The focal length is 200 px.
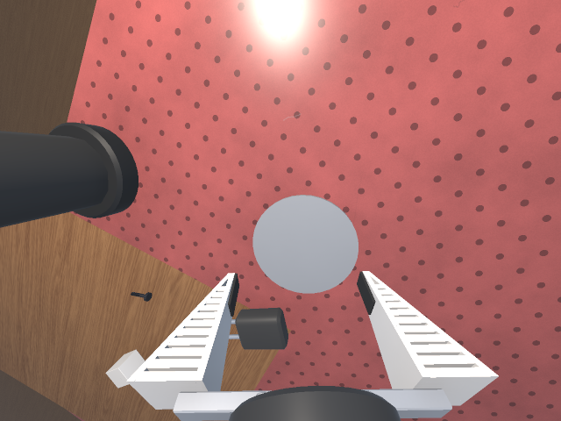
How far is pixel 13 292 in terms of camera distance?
28.6 cm

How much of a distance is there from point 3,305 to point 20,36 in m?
1.79

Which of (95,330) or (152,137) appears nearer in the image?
(152,137)

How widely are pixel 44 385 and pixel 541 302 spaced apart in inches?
25.74

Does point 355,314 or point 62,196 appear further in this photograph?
point 355,314

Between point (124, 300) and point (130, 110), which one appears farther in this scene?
point (124, 300)

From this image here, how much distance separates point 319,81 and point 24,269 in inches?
16.73

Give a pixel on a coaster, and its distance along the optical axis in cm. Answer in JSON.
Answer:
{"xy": [305, 244], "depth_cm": 18.4}

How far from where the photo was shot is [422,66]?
14.0 cm

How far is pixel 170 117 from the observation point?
0.18 m

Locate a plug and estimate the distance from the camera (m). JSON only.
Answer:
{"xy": [261, 329], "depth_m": 0.196}

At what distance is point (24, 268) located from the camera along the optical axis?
27.0 cm

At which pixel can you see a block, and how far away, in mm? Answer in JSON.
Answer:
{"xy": [124, 368], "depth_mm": 248}

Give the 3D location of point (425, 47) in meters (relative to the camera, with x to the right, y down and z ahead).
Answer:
(0.098, -0.110, 0.137)

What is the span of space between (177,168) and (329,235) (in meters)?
0.15

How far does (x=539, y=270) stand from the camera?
0.517ft

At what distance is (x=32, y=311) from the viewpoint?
0.29 m

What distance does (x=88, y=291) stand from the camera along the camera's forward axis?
0.26 metres

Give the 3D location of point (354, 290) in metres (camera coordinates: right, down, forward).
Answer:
(0.069, 0.075, 0.190)

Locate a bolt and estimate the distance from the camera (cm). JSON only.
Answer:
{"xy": [146, 296], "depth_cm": 23.0}

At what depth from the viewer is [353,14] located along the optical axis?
140 millimetres
